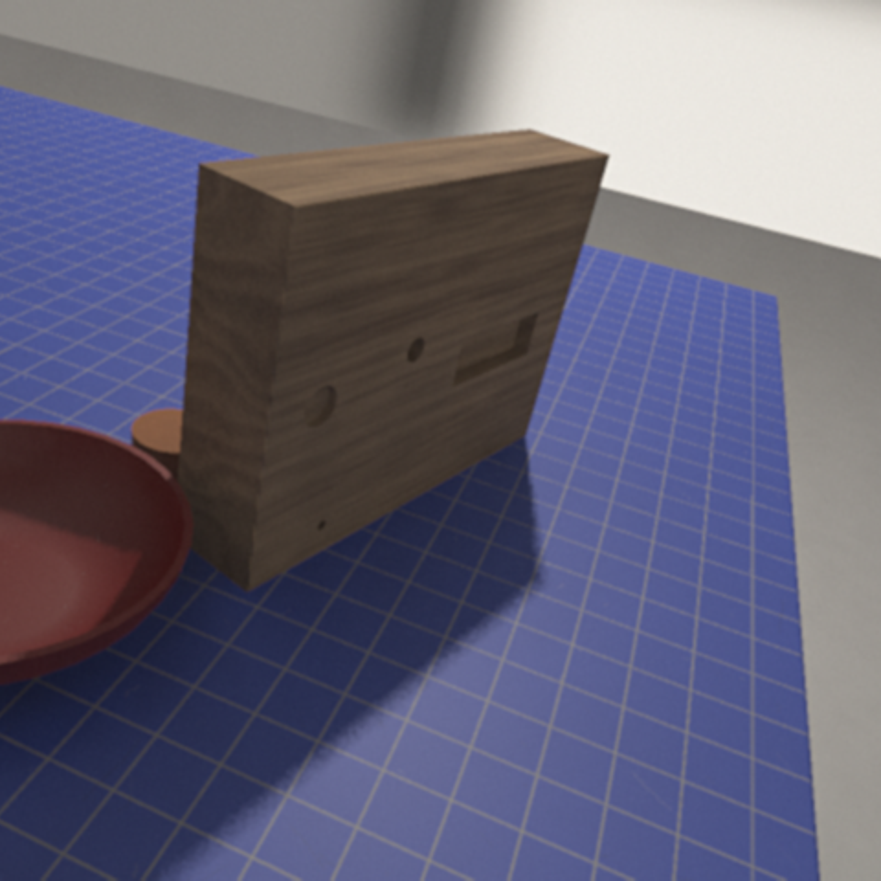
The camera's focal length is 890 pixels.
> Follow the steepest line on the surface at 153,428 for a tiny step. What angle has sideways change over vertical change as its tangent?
90 degrees
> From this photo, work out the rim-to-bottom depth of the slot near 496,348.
0.8 centimetres
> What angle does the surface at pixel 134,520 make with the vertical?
44 degrees
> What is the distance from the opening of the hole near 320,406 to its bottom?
0.4 centimetres
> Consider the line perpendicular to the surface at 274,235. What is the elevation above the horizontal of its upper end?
0 degrees
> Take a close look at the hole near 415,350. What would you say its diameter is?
1.1 centimetres
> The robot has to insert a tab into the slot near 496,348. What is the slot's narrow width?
2.2 centimetres
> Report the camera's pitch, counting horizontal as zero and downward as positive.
30 degrees
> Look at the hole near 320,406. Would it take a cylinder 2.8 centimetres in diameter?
no
